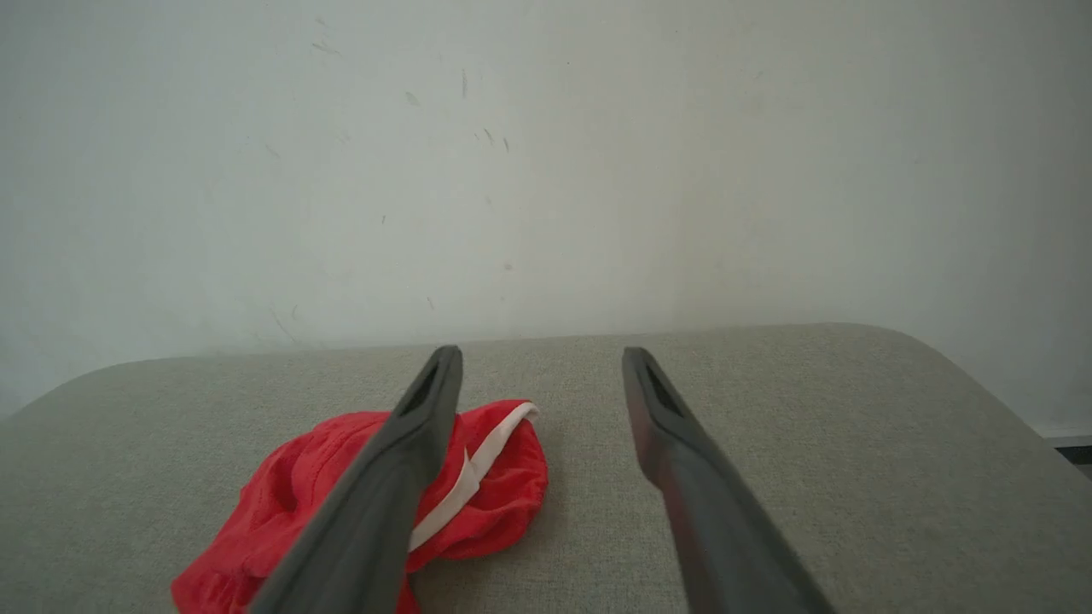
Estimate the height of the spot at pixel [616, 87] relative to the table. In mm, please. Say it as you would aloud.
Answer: Two hundred thirty-eight millimetres.
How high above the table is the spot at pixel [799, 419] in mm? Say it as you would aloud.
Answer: Zero millimetres.
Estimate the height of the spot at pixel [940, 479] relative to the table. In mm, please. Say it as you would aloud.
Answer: Zero millimetres.
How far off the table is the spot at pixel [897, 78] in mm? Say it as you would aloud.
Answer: Two hundred twenty-three millimetres.
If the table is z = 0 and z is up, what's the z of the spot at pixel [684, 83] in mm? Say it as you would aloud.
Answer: Two hundred thirty-six millimetres.
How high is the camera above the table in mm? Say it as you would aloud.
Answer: Two hundred thirty-eight millimetres.
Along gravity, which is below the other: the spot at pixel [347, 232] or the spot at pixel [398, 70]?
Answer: The spot at pixel [347, 232].
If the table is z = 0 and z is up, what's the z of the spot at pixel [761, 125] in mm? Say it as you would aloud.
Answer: One hundred eighty-seven millimetres.
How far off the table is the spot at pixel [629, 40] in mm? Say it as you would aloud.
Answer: Two hundred eighty millimetres.
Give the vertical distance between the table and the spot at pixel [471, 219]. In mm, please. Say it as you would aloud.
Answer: One hundred seven millimetres.
